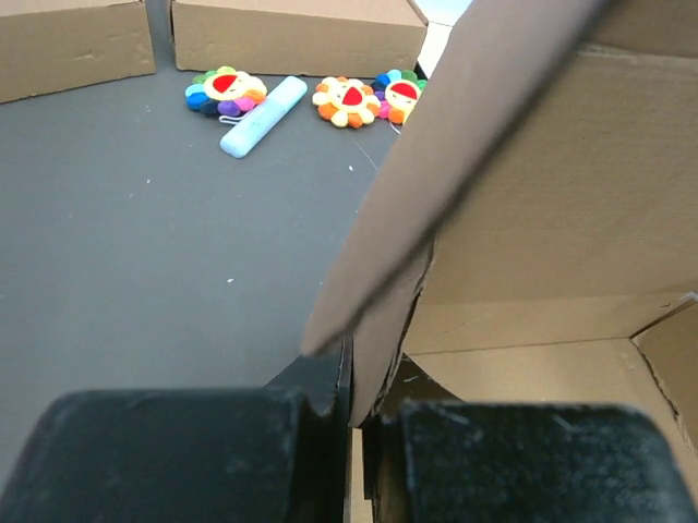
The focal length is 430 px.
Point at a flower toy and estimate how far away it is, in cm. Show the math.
Pixel: (347, 102)
Edges: (313, 96), (379, 109)
Size in pixels = √((379 - 313)² + (109 - 96)²) = 67 px
Physical size ≈ 6.6 cm
Distance from the camera = focal length · physical size / size in pixels = 430 · 6.6 / 67 = 42.4 cm
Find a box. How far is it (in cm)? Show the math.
Pixel: (362, 38)
Edges: (173, 38), (423, 38)
Size in pixels = 423 - 173 = 250 px
Physical size ≈ 25.5 cm
Distance from the camera = focal length · physical size / size in pixels = 430 · 25.5 / 250 = 43.9 cm
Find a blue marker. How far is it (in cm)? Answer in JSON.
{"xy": [245, 135], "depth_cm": 35.7}
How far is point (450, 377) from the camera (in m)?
0.280
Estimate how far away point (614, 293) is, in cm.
26.5
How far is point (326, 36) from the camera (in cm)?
42.4
